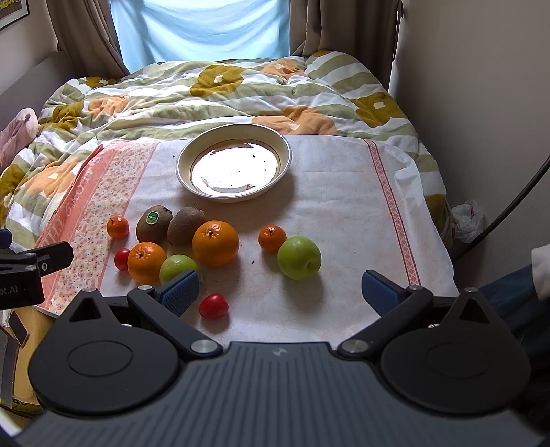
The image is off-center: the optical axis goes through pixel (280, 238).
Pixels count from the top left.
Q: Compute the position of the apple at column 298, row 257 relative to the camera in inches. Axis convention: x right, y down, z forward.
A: (1.0, 2.1, 11.7)
